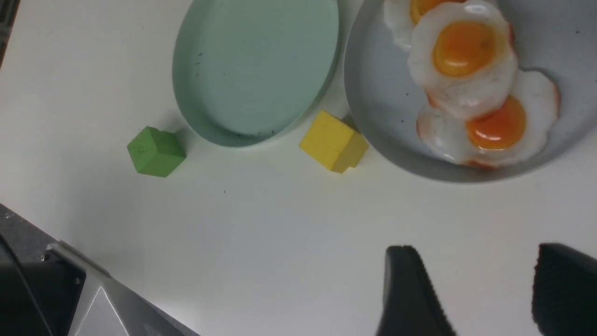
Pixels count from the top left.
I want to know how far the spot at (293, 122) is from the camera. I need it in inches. About 14 in
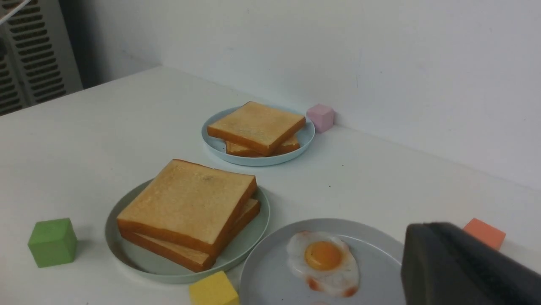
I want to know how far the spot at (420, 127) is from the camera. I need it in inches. About 23 in
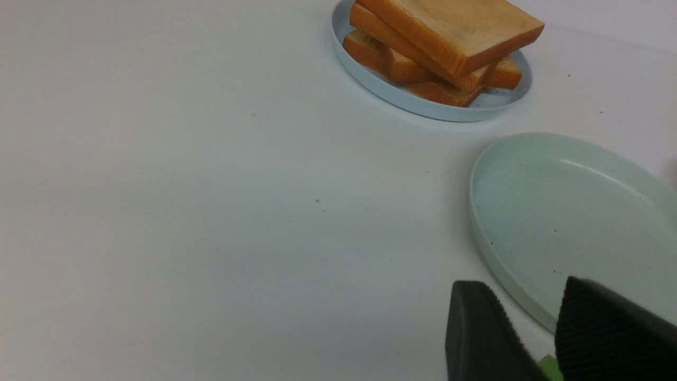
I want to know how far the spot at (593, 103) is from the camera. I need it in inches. About 19 in
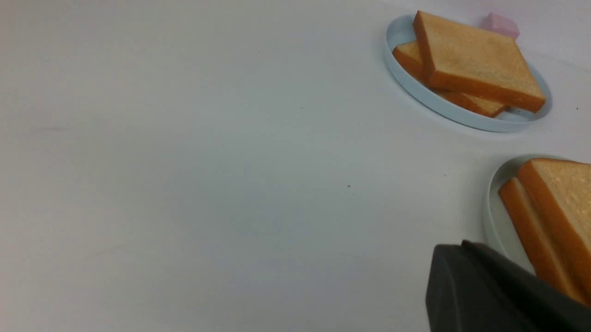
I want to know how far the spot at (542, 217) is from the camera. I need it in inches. About 11 in
